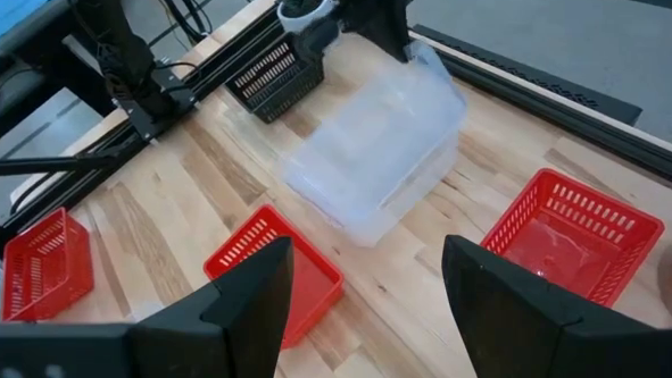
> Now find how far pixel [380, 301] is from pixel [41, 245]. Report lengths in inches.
roughly 23.8 in
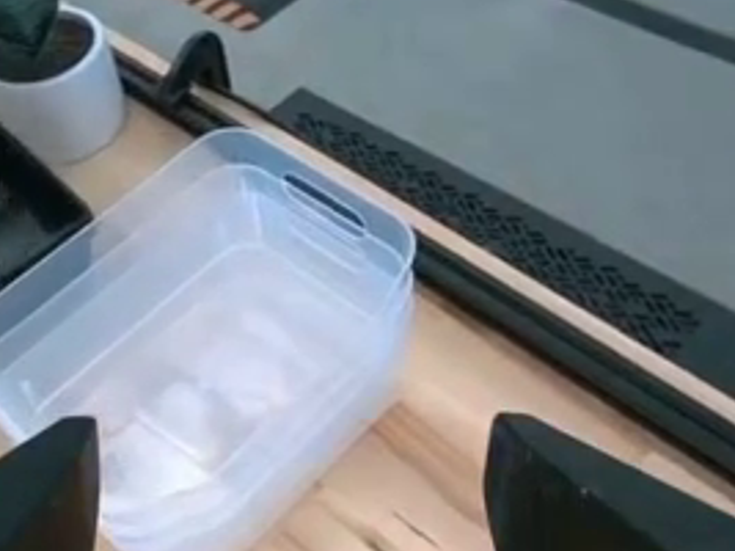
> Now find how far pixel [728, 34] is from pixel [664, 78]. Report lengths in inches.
roughly 8.3 in
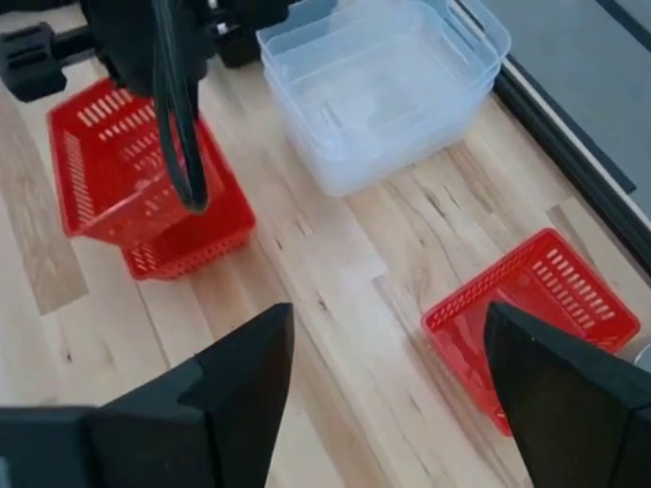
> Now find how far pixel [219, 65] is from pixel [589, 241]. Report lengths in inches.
roughly 18.4 in
